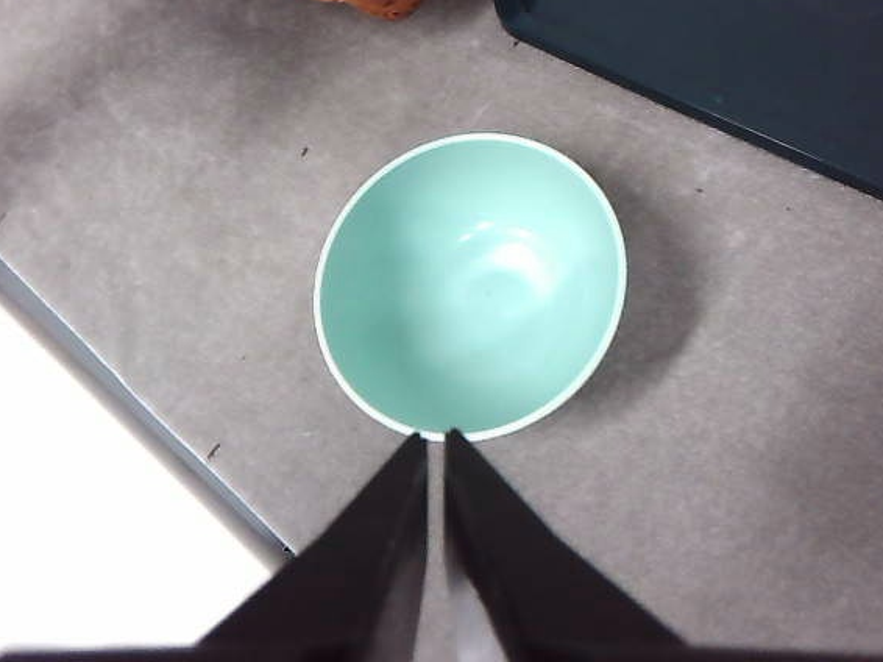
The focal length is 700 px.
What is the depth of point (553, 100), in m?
0.334
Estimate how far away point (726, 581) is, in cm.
25.2
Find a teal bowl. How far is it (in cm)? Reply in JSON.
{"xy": [473, 272], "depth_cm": 31.4}
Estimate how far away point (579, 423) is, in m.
0.286
